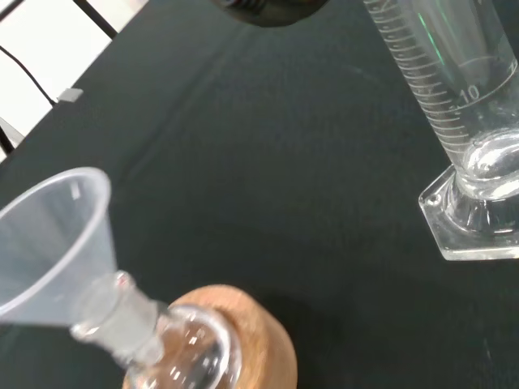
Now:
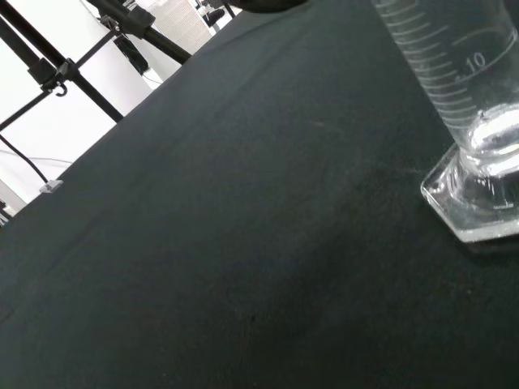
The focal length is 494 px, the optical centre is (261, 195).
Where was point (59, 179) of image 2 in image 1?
[76, 88]
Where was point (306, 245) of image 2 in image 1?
[370, 174]
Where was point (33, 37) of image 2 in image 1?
out of view
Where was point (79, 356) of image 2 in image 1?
[194, 247]
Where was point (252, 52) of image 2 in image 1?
out of view
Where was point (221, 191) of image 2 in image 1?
[279, 123]
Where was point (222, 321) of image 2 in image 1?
[314, 224]
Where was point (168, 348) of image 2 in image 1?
[274, 241]
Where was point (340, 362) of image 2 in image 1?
[411, 249]
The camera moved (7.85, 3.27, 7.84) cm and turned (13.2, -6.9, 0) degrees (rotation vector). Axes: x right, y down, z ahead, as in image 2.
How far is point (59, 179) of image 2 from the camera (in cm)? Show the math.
In image 1: (76, 88)
Lens distortion: small
Without the rotation = (76, 88) rotated by (-13.2, 6.9, 0) degrees = (145, 205)
Disparity in x = 145 - 59 = 86 px
Pixels from centre = 145 - 261 = -116 px
Depth = (focal length * move right - pixels from centre * move ahead) / disparity = (494 * 7.85 - (-116) * 7.84) / 86 = (3877.9 - (-909.44)) / 86 = 4787.34 / 86 = 55.7 cm
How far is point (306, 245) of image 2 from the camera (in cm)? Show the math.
In image 1: (370, 174)
Lens distortion: small
Without the rotation = (370, 174) rotated by (-13.2, 6.9, 0) degrees = (437, 290)
Disparity in x = 437 - 306 = 131 px
Pixels from centre = 437 - 261 = 176 px
Depth = (focal length * move right - pixels from centre * move ahead) / disparity = (494 * 7.85 - 176 * 7.84) / 131 = (3877.9 - 1379.84) / 131 = 2498.06 / 131 = 19.1 cm
